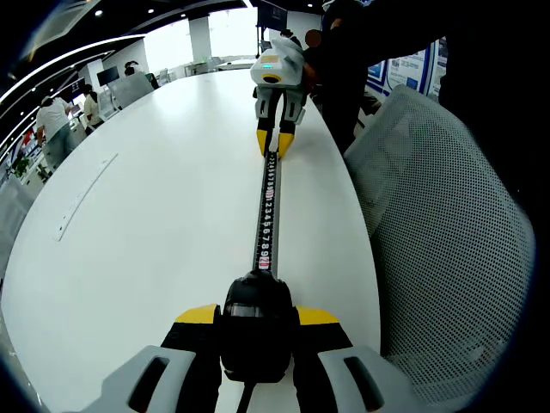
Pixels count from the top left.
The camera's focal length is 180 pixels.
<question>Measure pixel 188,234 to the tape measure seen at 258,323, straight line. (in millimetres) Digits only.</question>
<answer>172</answer>
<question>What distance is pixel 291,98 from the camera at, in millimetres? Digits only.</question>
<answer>256</answer>
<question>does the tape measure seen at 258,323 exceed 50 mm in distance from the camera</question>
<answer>Yes.</answer>
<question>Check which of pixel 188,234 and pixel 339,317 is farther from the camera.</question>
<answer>pixel 188,234</answer>
